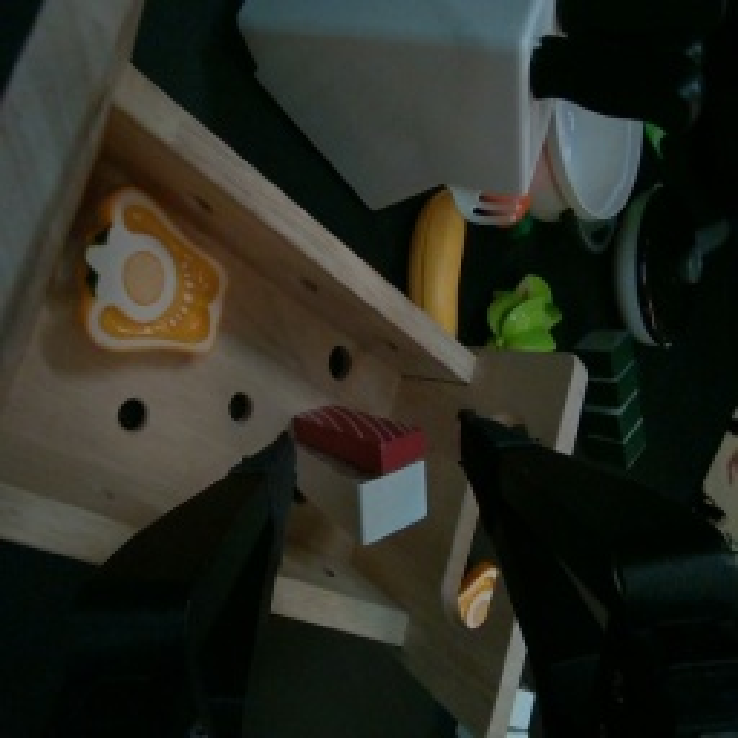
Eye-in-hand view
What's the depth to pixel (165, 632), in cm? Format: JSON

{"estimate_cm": 6.9}

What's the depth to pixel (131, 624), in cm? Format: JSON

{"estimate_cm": 6.9}

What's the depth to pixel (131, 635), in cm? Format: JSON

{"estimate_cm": 6.9}

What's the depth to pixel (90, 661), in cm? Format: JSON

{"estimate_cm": 6.8}

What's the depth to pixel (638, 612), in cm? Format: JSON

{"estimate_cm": 7.1}

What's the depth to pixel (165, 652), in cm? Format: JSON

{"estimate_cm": 6.9}

